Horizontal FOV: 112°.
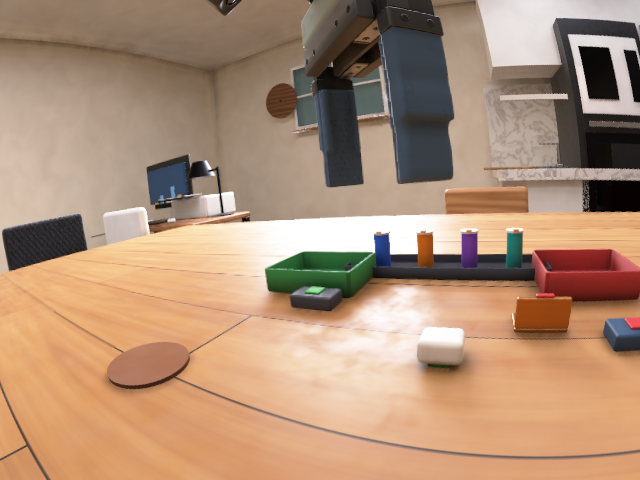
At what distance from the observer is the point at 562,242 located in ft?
1.73

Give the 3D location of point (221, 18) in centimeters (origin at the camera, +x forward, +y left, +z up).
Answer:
(270.0, 100.5, 226.0)

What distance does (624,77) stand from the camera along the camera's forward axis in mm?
1456

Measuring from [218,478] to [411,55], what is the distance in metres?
0.23

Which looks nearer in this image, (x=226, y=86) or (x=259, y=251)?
(x=259, y=251)

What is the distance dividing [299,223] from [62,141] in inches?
110.72

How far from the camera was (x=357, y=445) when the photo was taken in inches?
6.29

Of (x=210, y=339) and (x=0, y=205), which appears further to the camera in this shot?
(x=0, y=205)

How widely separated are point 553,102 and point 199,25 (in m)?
3.62

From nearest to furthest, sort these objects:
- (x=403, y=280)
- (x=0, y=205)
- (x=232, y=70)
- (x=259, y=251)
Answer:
(x=403, y=280)
(x=259, y=251)
(x=0, y=205)
(x=232, y=70)

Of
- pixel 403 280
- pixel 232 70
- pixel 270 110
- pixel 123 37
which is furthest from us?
pixel 232 70

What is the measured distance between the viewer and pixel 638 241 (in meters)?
0.44

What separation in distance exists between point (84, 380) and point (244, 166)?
13.832 ft

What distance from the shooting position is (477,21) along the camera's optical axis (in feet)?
8.39

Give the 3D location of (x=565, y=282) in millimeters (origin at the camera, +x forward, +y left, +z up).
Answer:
(282, -266, -46)

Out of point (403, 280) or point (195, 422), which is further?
point (403, 280)

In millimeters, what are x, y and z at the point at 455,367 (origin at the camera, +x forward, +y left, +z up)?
(222, -104, -97)

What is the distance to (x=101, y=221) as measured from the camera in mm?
2831

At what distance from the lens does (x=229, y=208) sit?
2592 mm

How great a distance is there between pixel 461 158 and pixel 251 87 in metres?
2.77

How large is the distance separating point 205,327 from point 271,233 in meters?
0.70

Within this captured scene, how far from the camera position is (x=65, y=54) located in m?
2.22

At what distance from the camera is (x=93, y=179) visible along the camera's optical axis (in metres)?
2.73
